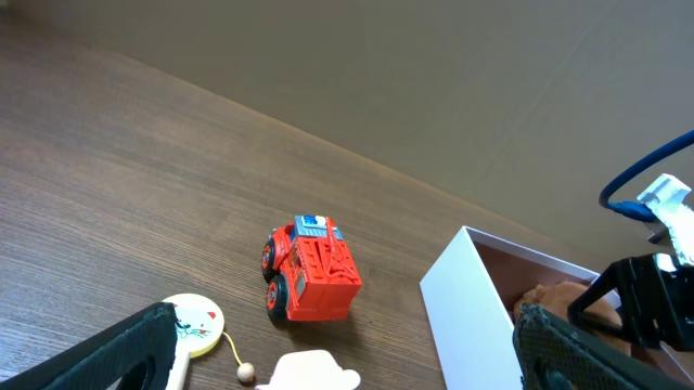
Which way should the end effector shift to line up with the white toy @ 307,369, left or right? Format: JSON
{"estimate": "left"}
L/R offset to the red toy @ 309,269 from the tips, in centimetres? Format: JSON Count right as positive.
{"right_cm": -2.8}
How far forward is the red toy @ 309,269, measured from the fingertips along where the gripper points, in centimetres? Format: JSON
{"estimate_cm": 13.7}
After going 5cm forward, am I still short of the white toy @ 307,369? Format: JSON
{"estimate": true}
